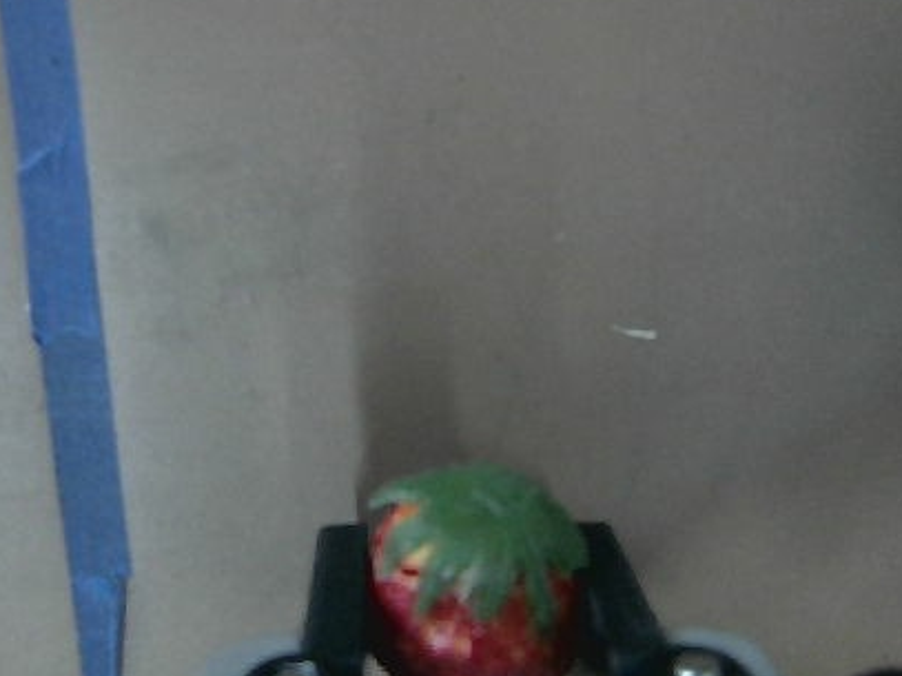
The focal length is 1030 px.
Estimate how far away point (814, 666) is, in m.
0.177
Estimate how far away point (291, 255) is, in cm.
16.7
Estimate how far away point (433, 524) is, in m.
0.141
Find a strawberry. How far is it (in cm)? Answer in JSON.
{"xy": [475, 552], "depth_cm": 13.8}
